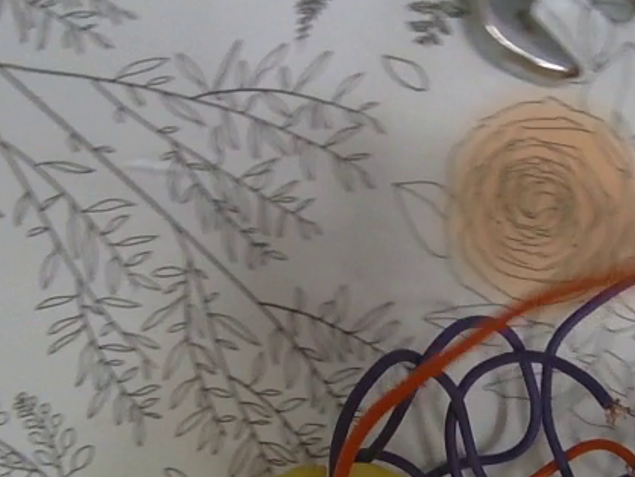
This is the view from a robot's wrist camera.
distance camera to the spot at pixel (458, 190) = 11.0 cm
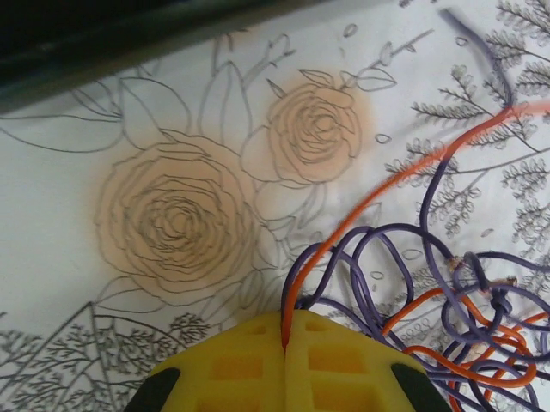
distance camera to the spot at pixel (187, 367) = 6.4 cm
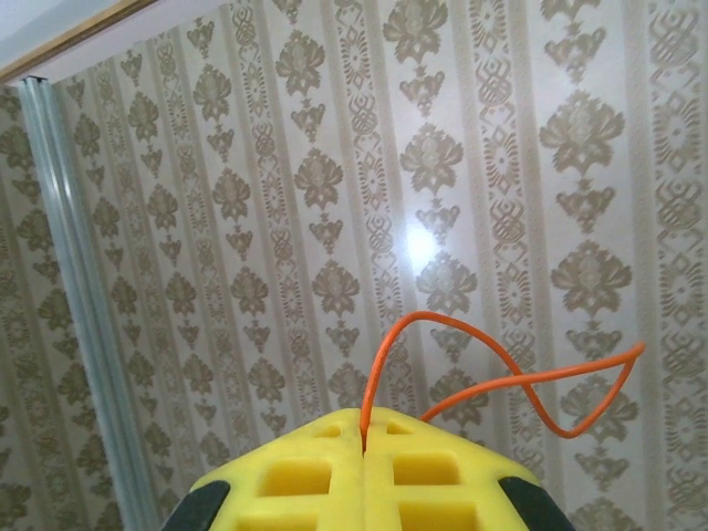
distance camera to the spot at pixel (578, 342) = 42.7 cm
